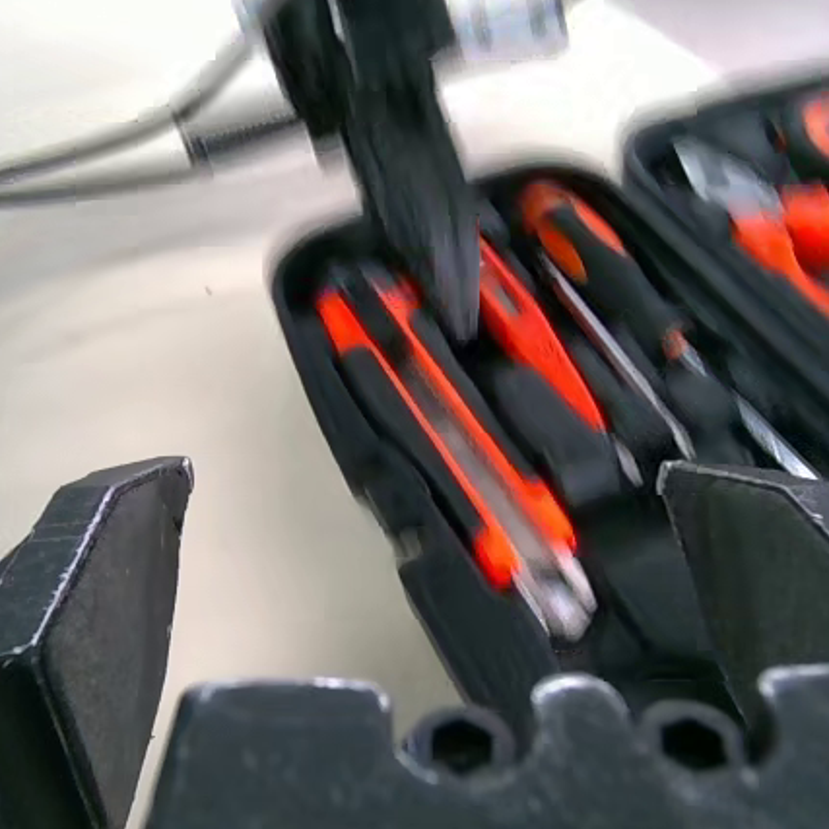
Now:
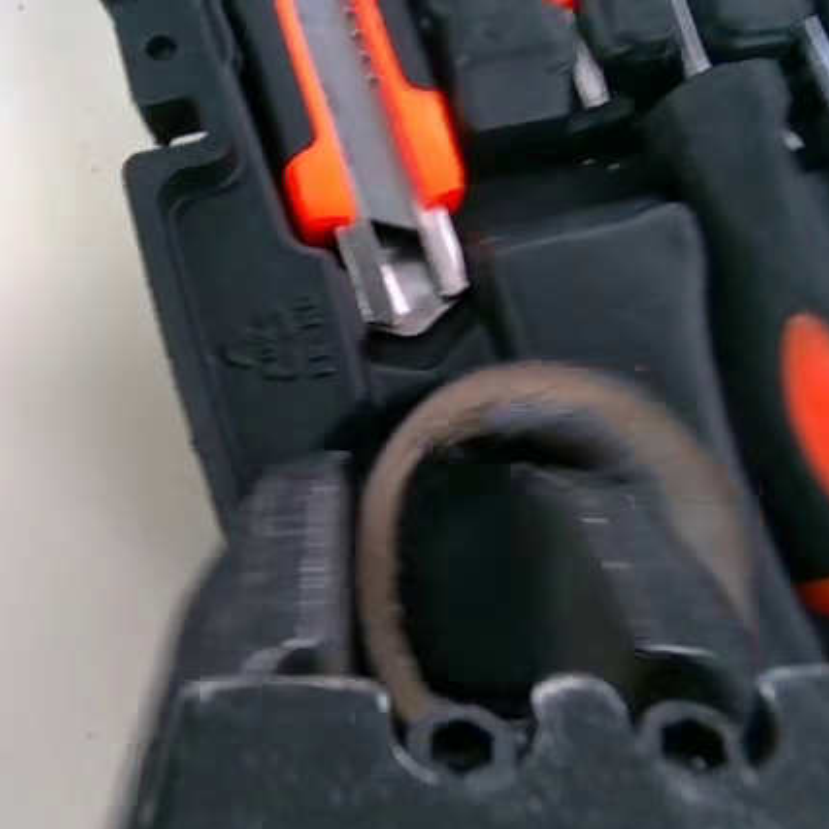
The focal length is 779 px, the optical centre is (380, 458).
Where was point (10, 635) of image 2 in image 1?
out of view
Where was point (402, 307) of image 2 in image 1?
[566, 622]
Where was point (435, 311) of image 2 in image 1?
[586, 622]
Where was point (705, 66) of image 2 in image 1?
[691, 448]
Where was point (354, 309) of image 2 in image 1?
[540, 630]
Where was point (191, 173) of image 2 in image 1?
[432, 567]
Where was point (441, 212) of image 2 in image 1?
[570, 557]
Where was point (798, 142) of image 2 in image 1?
[759, 471]
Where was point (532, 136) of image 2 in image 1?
[605, 501]
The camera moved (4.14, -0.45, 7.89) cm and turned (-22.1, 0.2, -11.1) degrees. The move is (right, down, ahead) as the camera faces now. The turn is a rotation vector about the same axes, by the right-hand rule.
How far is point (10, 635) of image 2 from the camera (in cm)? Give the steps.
In image 1: out of view, so can't triangulate
Depth by eye ≈ 12.7 cm
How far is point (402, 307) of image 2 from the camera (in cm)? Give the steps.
In image 1: (566, 622)
Lens distortion: small
Corrected for the turn = (566, 622) rotated by (22.1, -0.2, 11.1) degrees = (555, 352)
Disparity in x = 555 − 402 = 153 px
Pixels from centre = 555 − 380 = 175 px
Depth = (focal length × move right − pixels from centre × move ahead) / disparity = (779 × 4.14 − 175 × 7.89) / 153 = (3225.06 − 1380.75) / 153 = 1844.31 / 153 = 12.1 cm
